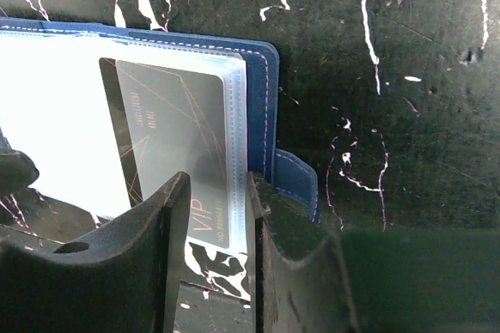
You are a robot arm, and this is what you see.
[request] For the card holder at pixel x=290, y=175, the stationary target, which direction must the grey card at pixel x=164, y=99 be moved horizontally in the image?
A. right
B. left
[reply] A
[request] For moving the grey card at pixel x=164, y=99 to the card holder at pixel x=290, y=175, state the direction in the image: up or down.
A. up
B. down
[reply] B
